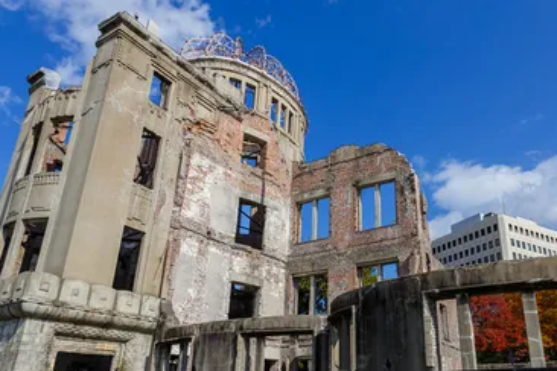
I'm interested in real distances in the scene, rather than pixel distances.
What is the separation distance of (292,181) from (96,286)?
43.5 ft

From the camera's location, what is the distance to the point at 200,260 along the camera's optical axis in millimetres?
20517

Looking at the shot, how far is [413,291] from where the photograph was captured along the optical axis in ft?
34.1

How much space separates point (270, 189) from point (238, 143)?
3.05 meters

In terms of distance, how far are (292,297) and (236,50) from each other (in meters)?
17.8

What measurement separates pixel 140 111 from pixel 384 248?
12559mm

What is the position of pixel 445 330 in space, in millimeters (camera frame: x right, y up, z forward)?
(7710, -6738, 18413)

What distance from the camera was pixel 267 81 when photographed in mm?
31210

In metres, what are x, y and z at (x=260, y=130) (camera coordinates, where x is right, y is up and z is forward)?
(-0.87, 3.17, 26.29)

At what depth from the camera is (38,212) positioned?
17.8 metres

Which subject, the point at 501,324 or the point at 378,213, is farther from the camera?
the point at 501,324

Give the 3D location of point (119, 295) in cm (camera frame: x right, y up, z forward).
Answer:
(-561, -405, 1623)

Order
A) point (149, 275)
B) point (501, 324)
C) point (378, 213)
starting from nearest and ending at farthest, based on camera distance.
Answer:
point (149, 275), point (378, 213), point (501, 324)

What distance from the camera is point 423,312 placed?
9.97 metres

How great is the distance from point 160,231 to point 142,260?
1.49 metres

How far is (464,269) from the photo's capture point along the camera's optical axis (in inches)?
380

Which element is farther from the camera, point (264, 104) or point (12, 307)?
point (264, 104)

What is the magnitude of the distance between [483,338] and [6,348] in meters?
24.9

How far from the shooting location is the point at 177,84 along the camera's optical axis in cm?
2228

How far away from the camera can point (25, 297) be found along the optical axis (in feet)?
46.6

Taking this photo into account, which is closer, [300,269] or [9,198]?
[9,198]

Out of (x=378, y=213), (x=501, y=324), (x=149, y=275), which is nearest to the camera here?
(x=149, y=275)

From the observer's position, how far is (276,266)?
76.6 ft
